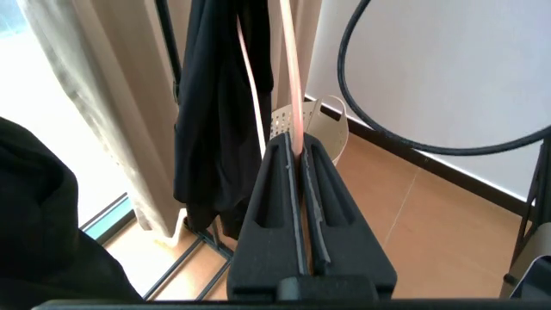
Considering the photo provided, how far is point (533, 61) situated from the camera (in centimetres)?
97.9

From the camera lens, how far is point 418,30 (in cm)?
115.2

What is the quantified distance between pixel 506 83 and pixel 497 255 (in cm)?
71.6

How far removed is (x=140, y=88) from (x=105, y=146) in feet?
0.620

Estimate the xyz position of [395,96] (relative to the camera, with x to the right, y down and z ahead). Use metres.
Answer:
(0.615, -0.299, 1.391)

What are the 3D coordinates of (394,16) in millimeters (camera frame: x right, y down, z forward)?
(521, -591, 1179)

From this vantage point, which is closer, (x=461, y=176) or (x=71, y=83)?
(x=71, y=83)

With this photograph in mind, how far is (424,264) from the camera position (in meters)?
1.155

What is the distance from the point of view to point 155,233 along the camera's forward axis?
1.208m

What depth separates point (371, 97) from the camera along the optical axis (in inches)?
58.57

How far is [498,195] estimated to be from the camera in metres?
1.320

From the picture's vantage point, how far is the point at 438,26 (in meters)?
1.100

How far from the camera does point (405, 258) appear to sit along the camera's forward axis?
1170mm

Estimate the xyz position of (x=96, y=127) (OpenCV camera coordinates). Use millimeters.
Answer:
(-447, -72, 712)

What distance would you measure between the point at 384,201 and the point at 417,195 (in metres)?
0.182

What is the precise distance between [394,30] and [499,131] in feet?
2.030

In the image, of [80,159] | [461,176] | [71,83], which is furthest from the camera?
[461,176]

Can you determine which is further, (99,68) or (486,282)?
(486,282)

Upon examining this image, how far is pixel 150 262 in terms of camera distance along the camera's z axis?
44.49 inches

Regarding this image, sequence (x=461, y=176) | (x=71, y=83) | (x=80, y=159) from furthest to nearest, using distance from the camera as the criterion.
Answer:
(x=461, y=176) > (x=80, y=159) > (x=71, y=83)

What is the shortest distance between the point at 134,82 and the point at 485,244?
1505mm

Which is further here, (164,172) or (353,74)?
(353,74)

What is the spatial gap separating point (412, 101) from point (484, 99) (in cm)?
28.6
